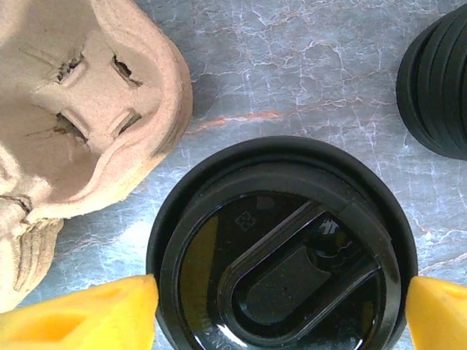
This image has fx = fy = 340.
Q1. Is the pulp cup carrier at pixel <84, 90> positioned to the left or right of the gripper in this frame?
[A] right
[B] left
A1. [B]

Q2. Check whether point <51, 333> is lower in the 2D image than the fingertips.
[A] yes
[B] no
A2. [A]

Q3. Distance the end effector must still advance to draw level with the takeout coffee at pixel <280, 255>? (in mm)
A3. 9mm

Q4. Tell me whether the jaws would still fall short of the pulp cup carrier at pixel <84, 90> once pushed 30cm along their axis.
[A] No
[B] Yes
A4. [A]

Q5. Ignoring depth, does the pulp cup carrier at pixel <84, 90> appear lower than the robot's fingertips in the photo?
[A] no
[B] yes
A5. [A]

